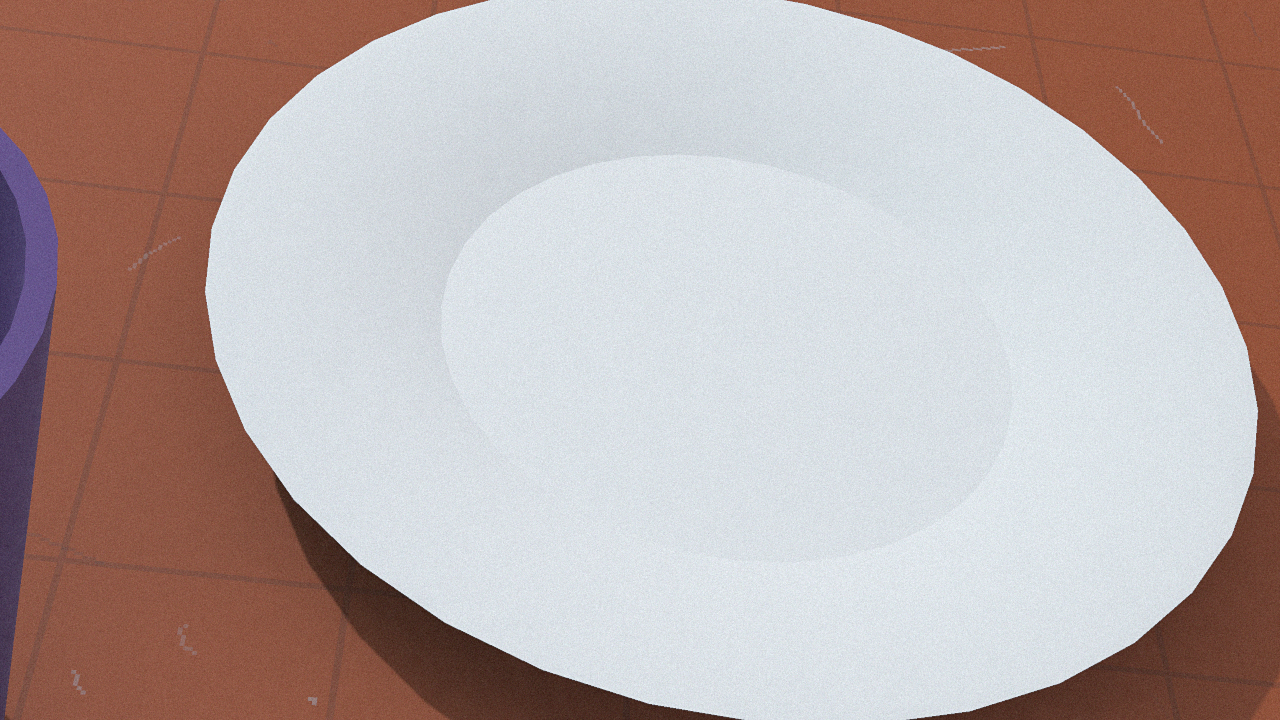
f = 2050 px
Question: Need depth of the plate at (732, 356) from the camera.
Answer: Roughly 0.322 m.

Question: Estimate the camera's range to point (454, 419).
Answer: Roughly 0.302 m.

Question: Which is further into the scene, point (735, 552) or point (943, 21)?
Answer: Point (943, 21).

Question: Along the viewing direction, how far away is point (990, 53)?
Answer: Roughly 0.400 m.

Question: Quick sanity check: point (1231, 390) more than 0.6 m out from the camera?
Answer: No.

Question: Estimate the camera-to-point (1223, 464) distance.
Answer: Roughly 0.306 m.

